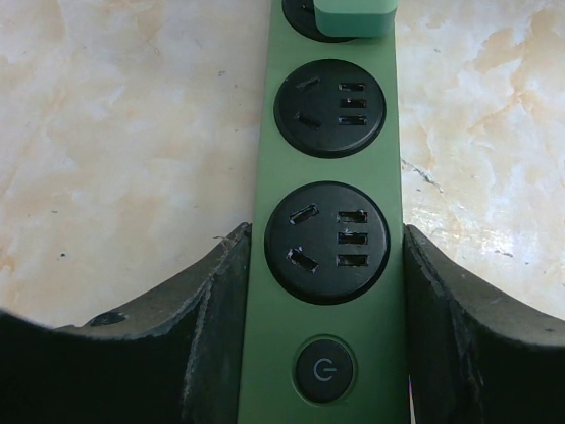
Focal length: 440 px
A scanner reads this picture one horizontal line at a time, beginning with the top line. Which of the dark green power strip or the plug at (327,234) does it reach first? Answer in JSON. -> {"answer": "the plug"}
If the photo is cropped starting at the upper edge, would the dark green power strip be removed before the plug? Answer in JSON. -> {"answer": "no"}
